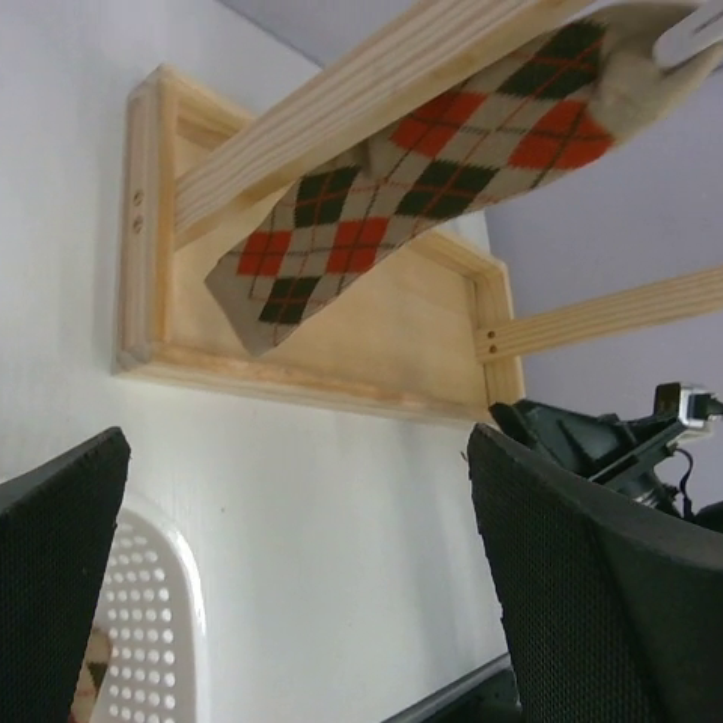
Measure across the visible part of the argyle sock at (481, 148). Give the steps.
Real span ≈ 28.3 cm
Edges: (218, 303), (651, 49)
Apparent span = √((651 - 218)² + (303 - 49)²) = 502 px
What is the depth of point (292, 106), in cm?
34.7
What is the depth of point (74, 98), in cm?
44.6
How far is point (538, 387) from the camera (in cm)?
92.0
